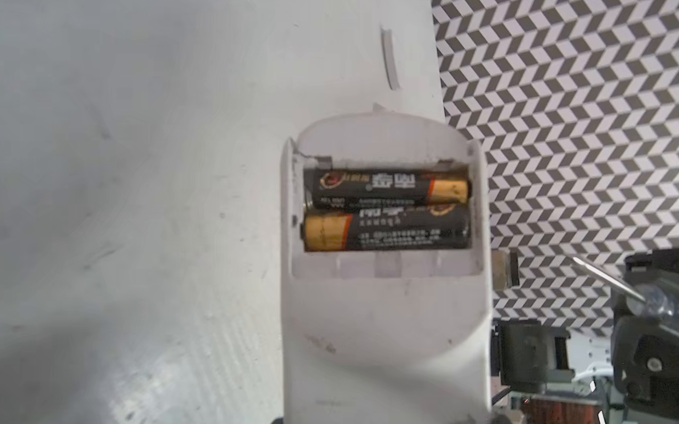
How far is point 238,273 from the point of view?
0.468 ft

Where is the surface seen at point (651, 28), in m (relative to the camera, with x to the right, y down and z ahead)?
(0.471, -0.261, 0.487)

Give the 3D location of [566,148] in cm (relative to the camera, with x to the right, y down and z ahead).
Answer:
(41.4, -10.8, 58.4)

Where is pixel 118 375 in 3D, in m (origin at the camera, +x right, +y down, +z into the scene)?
(-0.062, 0.044, 0.099)

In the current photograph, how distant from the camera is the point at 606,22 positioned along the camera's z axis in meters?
0.509

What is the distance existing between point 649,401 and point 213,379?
0.256m

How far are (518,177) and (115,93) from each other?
668 mm

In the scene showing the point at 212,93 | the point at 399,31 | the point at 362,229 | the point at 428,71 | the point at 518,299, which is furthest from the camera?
the point at 518,299

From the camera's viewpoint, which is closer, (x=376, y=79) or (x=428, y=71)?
(x=376, y=79)

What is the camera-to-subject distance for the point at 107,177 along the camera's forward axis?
10.4 cm

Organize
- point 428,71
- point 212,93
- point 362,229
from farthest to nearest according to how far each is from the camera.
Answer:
point 428,71 > point 212,93 > point 362,229

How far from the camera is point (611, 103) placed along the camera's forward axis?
0.535 metres

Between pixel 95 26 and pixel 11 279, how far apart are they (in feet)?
0.221

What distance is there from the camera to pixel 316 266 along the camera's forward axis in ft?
0.261

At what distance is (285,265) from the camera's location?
8.0 cm

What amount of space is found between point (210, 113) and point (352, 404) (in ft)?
0.374

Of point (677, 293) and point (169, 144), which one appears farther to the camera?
point (677, 293)

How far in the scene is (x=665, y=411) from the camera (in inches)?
7.07

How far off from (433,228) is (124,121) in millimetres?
96

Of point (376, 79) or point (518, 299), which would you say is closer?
point (376, 79)

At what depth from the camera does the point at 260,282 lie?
154 mm

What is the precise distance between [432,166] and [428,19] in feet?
1.893

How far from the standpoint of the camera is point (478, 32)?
1.924ft
